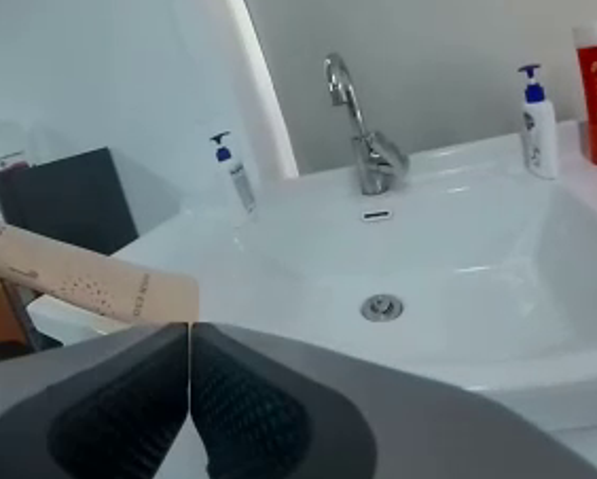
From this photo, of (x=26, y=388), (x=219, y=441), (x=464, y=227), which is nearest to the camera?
(x=26, y=388)

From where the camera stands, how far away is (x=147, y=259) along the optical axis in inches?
23.21

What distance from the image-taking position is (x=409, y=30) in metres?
0.636

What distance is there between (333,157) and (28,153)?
1.208m

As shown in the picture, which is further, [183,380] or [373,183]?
[373,183]

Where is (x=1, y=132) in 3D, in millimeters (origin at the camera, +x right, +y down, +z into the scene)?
(-1174, -379, 869)

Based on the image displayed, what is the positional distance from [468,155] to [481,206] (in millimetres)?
126

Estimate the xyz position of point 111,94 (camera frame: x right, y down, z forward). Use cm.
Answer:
(-55.0, -42.5, 77.7)

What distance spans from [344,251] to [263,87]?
47.1 cm

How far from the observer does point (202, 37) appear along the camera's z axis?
0.618 m

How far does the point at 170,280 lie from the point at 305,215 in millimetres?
427

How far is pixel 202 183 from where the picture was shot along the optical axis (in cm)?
81.4

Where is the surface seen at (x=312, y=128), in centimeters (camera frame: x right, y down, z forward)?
(4.4, -28.1, 80.9)

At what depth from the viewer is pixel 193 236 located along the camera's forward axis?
0.662 metres

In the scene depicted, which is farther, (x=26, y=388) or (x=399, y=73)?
(x=399, y=73)

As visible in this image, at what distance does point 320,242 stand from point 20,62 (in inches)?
54.45

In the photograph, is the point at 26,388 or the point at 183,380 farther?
the point at 183,380

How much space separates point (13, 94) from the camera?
0.945 meters

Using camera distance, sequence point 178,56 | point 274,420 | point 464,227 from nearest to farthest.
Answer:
point 274,420 < point 464,227 < point 178,56

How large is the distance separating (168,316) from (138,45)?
0.806 m

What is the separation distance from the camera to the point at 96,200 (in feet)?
2.797

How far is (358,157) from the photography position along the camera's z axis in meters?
0.591

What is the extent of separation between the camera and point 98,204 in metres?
0.858
